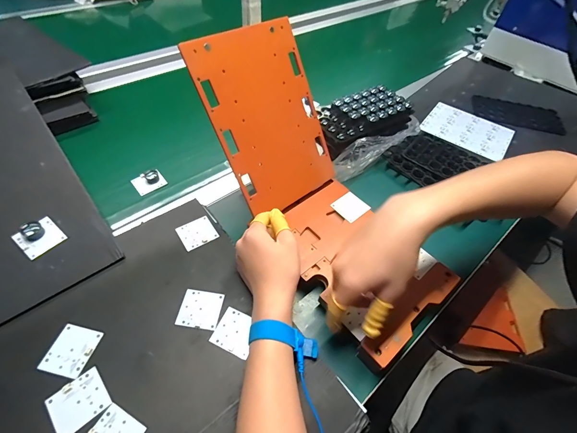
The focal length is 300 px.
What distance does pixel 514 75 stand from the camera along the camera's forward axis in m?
0.810

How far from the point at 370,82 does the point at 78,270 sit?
1.596m

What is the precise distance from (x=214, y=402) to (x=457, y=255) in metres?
0.399

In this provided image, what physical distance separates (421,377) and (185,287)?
1.375 feet

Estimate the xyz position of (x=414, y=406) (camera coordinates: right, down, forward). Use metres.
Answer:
(0.202, 0.303, 0.472)

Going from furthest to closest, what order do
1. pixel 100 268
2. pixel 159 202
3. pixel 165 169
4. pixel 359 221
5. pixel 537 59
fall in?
pixel 537 59, pixel 165 169, pixel 159 202, pixel 359 221, pixel 100 268

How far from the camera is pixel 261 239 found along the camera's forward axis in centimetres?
33.8

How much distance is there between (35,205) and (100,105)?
0.311 meters

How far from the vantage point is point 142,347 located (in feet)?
1.058

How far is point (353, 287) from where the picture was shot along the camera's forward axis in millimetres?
281

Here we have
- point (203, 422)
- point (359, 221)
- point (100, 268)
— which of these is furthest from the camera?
point (359, 221)

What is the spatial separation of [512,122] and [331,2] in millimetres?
1383

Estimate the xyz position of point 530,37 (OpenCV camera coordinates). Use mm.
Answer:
(616, -457, 755)

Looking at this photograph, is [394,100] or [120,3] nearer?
[394,100]

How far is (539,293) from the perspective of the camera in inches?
31.12

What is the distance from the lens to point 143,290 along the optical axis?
1.179 ft

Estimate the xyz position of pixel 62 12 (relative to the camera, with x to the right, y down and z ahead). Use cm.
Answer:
(-78.6, -70.8, 102.8)

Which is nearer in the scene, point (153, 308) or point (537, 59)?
point (153, 308)

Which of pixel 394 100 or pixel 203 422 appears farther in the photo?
pixel 394 100

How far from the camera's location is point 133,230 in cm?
41.6

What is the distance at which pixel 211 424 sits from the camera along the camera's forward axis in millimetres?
282

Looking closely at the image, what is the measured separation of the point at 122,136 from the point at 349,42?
1.276 m

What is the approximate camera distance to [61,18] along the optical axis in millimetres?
1040
